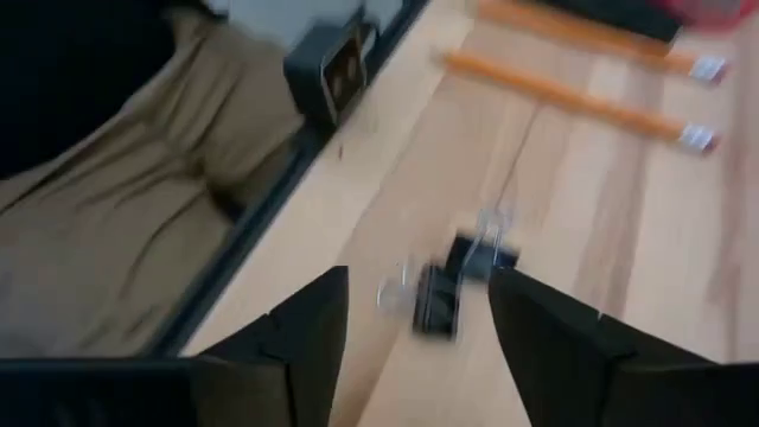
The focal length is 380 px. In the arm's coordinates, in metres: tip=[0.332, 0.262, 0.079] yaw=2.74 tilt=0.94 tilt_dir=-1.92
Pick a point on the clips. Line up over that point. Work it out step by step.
Clips: pixel (447, 292)
Going straight down, the gripper lands at: (417, 349)
Error right in the image ≈ 0.016 m
Error up in the image ≈ 0.024 m
Image right, in the arm's axes = (cos(yaw), sin(yaw)) = (cos(2.74), sin(2.74)) = (-0.920, 0.391)
Image up, in the arm's axes = (-sin(yaw), cos(yaw)) = (-0.391, -0.920)
Move = error right * image right + error up * image up = 0.016 * (-0.920, 0.391) + 0.024 * (-0.391, -0.920) = (-0.024, -0.016) m
Goal = tip + move = (0.332, 0.262) + (-0.024, -0.016) = (0.308, 0.246) m
Length of the move = sqrt((-0.024)^2 + (-0.016)^2) = 0.029 m
Lined up before the move (within 0.02 m)? 0.029 >= 0.02, so no
